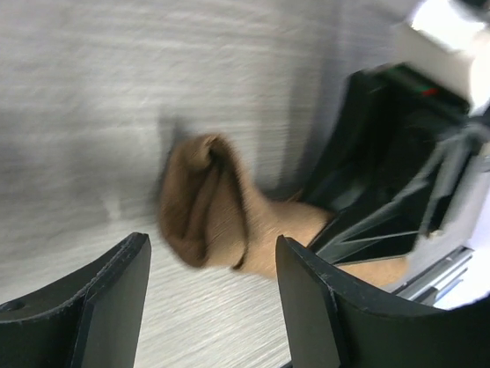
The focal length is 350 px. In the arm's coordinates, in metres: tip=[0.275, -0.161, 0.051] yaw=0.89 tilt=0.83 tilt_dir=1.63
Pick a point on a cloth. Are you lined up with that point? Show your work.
Cloth: at (217, 221)
Spot straight below the gripper: (170, 218)
Offset right in the image ≈ 0.017 m
Offset up in the image ≈ 0.000 m
Image right, in the arm's axes = (cos(yaw), sin(yaw)) = (cos(0.89), sin(0.89)) = (0.629, 0.777)
Image up, in the arm's axes = (-sin(yaw), cos(yaw)) = (-0.777, 0.629)
Move = offset right × image right + offset up × image up = 0.017 × (0.629, 0.777) + 0.000 × (-0.777, 0.629) = (0.011, 0.013) m
Goal = tip + move = (0.275, -0.161) + (0.011, 0.013) = (0.286, -0.148) m
Length of the move = √(0.011² + 0.013²) = 0.017 m
Lined up (within 0.02 m)? 0.017 < 0.02, so yes
